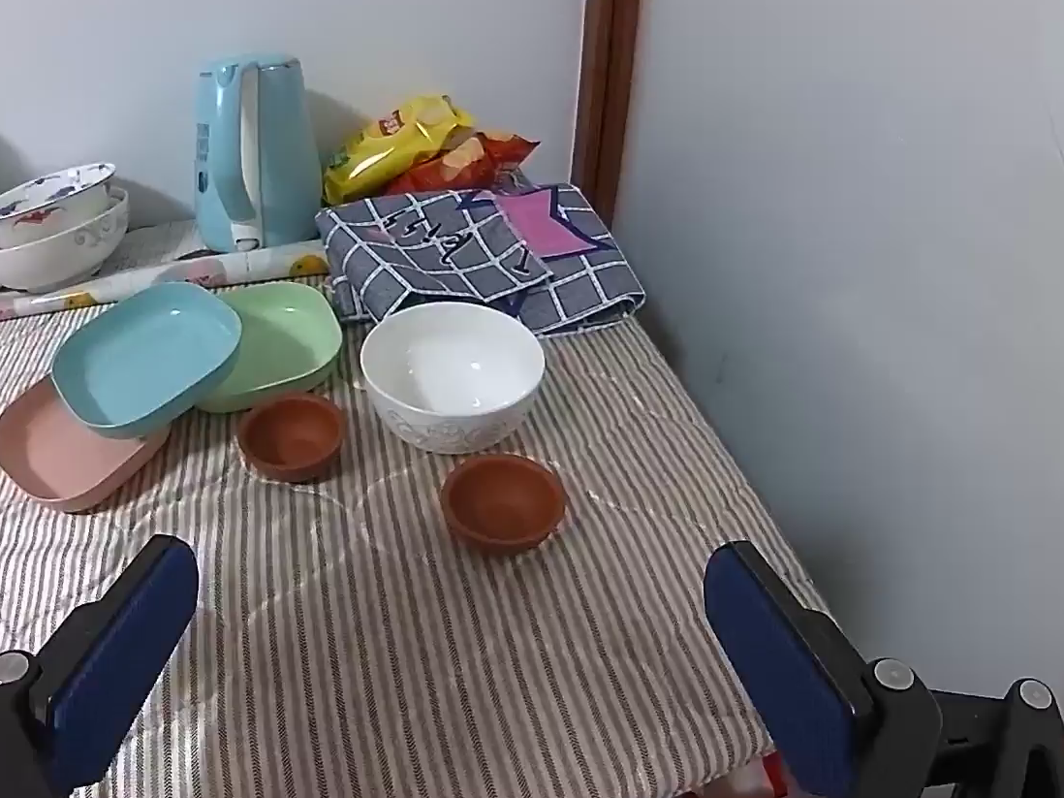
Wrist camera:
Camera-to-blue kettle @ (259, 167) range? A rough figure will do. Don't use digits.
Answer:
fifty-four centimetres
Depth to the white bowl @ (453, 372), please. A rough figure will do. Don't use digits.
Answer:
forty-four centimetres
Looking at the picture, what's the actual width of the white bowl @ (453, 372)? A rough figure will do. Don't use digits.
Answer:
twelve centimetres
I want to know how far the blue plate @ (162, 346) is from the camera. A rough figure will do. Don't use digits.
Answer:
forty-three centimetres
